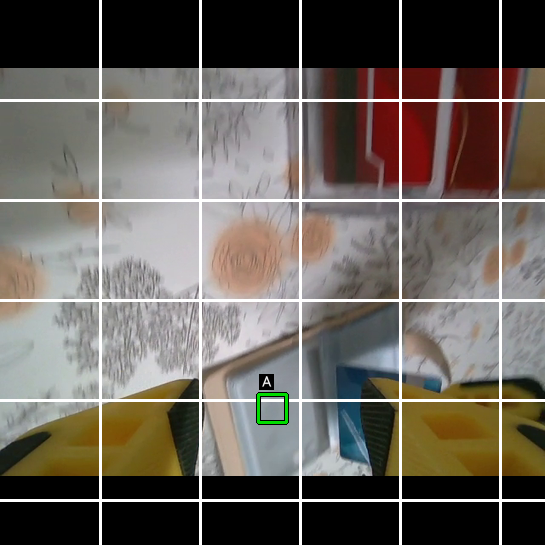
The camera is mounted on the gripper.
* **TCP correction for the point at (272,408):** 0.4 centimetres left / 9.7 centimetres down
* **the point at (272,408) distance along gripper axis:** 8.2 centimetres
